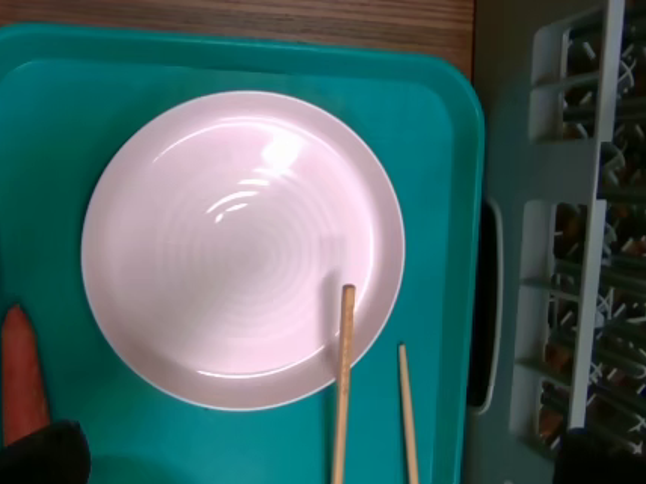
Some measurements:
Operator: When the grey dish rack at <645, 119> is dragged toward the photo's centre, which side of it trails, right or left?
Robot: Right
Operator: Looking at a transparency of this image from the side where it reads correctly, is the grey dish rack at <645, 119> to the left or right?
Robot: Right
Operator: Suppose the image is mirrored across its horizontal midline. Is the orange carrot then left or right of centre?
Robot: Left
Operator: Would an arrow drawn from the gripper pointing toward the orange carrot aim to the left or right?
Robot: Left
